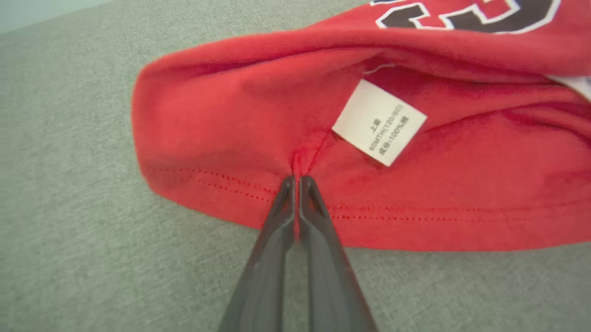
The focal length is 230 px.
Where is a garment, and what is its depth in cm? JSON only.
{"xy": [483, 188], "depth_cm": 9.5}
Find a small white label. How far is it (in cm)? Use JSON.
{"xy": [378, 123], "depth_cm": 9.1}
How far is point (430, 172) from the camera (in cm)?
9.6
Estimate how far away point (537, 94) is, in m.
0.091
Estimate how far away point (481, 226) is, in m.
0.091
